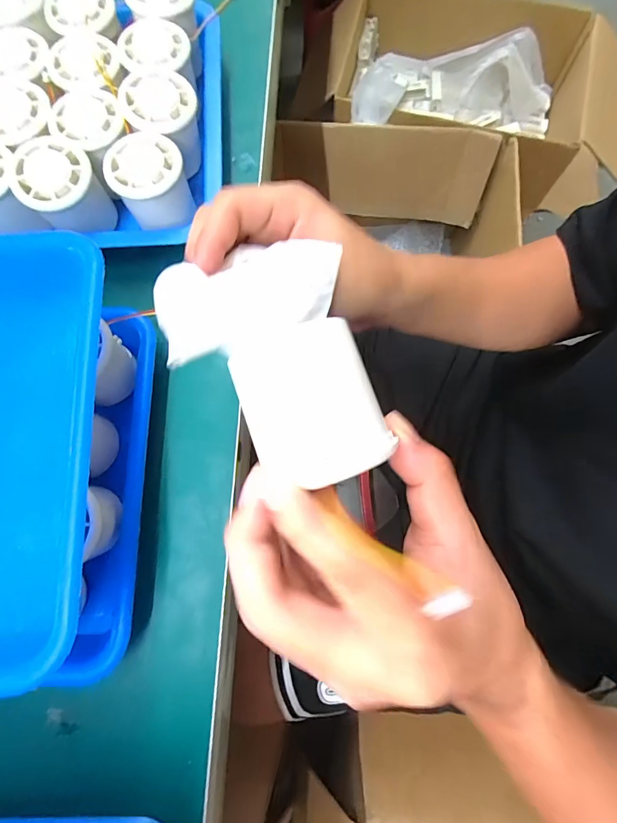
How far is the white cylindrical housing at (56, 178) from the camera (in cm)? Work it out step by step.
Edges: (9, 185), (103, 186)
True size ≈ 7.4 cm
Size in the image = √((103 - 9)² + (186 - 185)²) = 94 px
Focal length ≈ 390 px
Distance from the camera = focal length × true size / size in the image = 390 × 7.4 / 94 = 30.7 cm
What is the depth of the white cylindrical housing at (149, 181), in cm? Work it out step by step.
Edges: (149, 132), (149, 230)
True size ≈ 7.8 cm
Size in the image = 230 - 132 = 98 px
Distance from the camera = focal length × true size / size in the image = 390 × 7.8 / 98 = 31.0 cm
